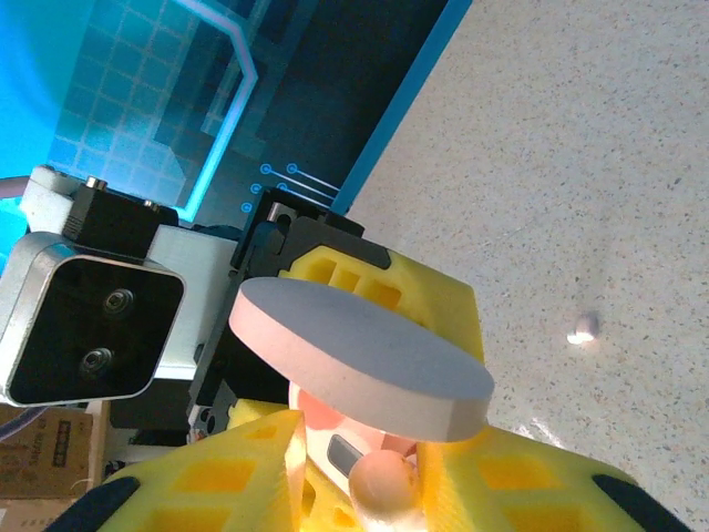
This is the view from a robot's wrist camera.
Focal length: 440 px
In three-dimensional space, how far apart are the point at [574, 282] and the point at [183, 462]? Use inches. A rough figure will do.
15 inches

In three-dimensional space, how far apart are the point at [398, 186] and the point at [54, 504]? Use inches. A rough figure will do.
65 inches

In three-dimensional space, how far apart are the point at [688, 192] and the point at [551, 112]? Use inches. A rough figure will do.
7 inches

